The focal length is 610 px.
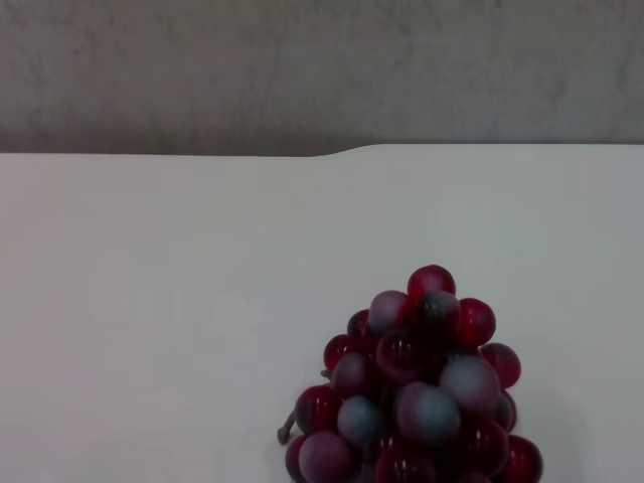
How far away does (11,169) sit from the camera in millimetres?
485

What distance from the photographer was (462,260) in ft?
1.168

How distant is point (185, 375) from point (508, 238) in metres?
0.206

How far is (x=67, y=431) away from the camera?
26.6 cm

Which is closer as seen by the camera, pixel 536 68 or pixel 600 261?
pixel 600 261

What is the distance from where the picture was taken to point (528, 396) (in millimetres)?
269

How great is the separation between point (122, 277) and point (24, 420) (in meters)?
0.105

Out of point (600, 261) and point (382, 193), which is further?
point (382, 193)

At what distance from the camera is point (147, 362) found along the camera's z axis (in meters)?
0.298

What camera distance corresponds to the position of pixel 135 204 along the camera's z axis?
0.428 metres

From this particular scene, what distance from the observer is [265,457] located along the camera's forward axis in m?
0.250

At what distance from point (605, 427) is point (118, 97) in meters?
0.424

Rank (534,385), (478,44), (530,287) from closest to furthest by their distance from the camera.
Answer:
1. (534,385)
2. (530,287)
3. (478,44)

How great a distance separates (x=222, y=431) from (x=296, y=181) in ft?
0.732

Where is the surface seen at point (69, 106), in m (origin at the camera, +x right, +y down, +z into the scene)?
(-0.215, -0.114, 0.510)

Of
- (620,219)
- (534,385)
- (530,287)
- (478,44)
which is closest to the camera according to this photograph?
(534,385)

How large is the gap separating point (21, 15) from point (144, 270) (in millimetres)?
254

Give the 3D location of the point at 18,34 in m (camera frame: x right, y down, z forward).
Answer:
(-0.242, -0.163, 0.480)

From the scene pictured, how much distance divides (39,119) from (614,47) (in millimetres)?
454

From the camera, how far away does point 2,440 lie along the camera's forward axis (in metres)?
0.263

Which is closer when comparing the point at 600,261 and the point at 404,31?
the point at 600,261

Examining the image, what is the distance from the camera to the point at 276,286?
343mm

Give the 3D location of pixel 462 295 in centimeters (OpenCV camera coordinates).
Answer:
(7.2, 2.8, 32.9)
